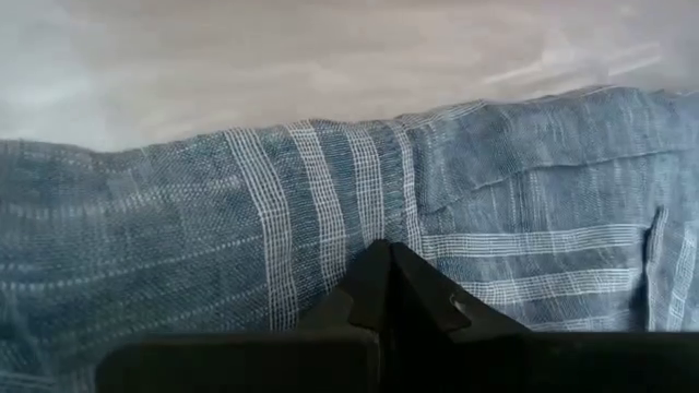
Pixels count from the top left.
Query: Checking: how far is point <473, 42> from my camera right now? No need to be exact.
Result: 0.12 meters, roughly.
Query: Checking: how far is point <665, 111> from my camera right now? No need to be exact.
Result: 0.14 meters, roughly.
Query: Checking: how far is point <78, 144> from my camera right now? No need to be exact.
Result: 0.08 meters, roughly.
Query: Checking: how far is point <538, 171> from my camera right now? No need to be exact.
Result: 0.12 meters, roughly.
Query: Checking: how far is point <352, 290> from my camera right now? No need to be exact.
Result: 0.07 meters, roughly.
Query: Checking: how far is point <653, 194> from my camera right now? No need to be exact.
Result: 0.13 meters, roughly.
